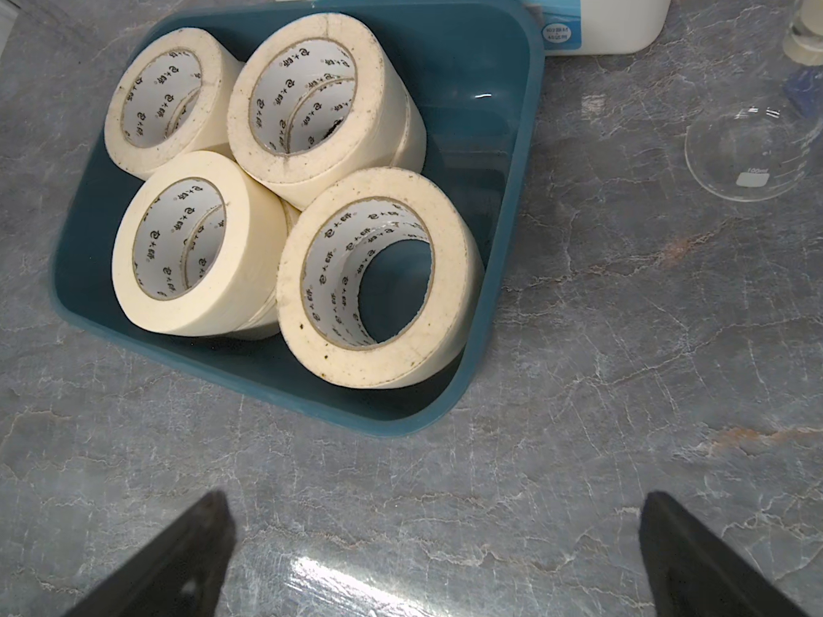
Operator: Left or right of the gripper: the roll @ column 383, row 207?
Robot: Left
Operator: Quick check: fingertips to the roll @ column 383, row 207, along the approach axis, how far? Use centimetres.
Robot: 17.1 centimetres
